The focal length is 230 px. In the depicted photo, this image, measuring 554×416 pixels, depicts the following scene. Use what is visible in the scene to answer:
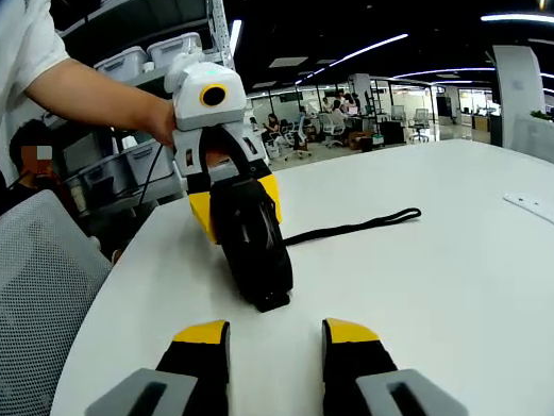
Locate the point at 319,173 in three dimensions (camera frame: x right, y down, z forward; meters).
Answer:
(0.091, -0.073, 0.474)

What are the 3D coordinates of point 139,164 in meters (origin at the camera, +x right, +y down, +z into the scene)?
(-0.788, -0.257, 1.104)

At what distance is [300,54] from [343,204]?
213.32 inches

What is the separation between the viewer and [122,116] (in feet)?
0.802

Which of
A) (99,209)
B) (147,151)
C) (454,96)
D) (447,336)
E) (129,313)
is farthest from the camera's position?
(454,96)

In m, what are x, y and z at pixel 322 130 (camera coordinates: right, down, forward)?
(1.103, -1.889, 5.146)

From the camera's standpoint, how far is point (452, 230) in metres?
0.186

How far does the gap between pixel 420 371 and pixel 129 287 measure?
0.276 meters

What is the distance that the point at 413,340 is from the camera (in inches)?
3.89

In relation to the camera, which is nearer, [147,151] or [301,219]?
[301,219]

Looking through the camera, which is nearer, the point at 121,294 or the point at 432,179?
the point at 121,294

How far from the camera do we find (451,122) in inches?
177.71

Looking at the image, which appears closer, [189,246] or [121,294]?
[121,294]

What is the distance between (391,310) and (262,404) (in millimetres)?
102

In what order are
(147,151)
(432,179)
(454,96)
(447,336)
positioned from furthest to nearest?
(454,96), (147,151), (432,179), (447,336)

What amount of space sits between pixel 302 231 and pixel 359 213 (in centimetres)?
7.8

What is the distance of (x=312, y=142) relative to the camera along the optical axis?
527.0cm

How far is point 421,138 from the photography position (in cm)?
414.1

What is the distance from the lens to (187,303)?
6.75 inches

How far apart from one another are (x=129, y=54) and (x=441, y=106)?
6999 millimetres

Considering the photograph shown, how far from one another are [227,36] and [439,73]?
6703mm

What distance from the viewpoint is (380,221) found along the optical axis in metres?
0.235

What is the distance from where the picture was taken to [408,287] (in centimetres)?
14.0
